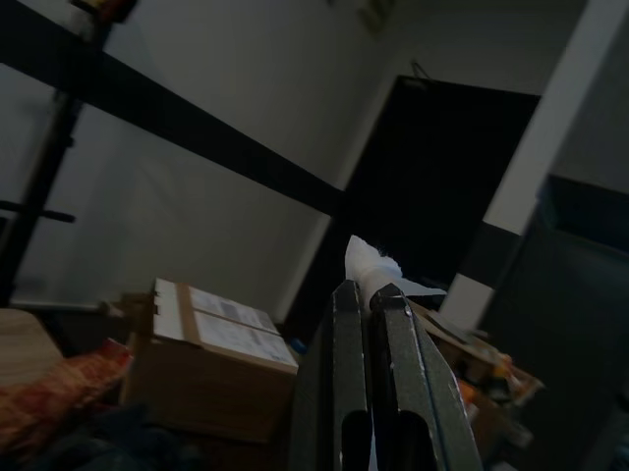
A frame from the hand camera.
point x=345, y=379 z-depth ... 70 mm
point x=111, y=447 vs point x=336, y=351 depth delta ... 188 mm
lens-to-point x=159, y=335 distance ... 473 mm
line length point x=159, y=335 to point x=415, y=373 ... 461 mm
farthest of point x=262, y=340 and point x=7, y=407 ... point x=262, y=340
